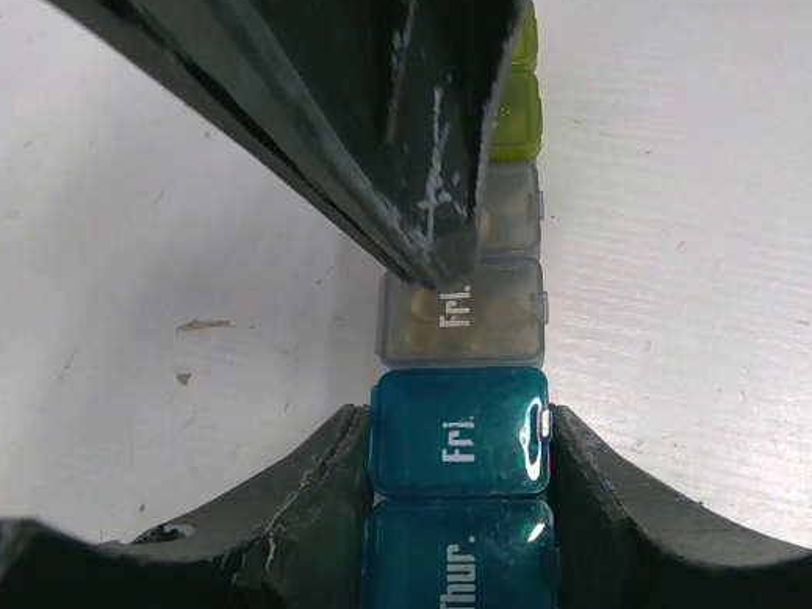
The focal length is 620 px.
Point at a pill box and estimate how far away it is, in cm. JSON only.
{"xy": [459, 572], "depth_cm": 12.1}
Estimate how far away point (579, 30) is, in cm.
20.5
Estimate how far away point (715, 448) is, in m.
0.15
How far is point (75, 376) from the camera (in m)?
0.17
